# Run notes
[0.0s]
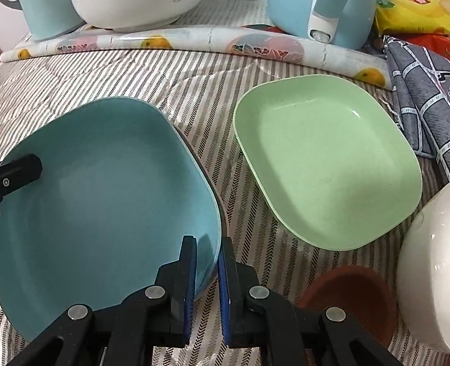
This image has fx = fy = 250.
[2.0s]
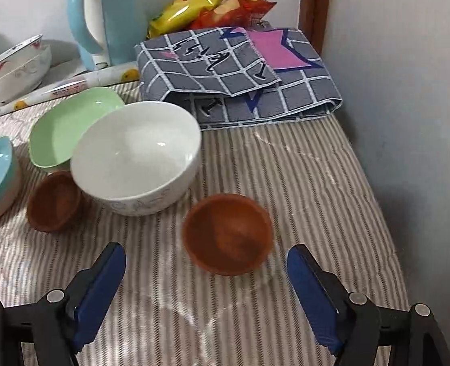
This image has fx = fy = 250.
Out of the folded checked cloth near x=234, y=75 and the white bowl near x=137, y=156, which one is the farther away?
folded checked cloth
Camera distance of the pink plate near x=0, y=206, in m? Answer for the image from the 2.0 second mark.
0.206
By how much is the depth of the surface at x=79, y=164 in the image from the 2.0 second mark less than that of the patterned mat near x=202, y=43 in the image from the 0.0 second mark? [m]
0.040
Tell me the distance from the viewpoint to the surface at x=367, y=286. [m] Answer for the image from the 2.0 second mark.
0.189
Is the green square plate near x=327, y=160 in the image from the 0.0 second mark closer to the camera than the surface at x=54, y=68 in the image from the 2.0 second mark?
yes
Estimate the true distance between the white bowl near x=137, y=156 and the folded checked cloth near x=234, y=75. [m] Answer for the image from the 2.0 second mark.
0.169
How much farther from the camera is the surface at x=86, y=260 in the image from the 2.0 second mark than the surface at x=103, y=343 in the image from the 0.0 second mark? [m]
0.141
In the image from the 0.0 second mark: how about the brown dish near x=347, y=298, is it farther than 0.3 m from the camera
no
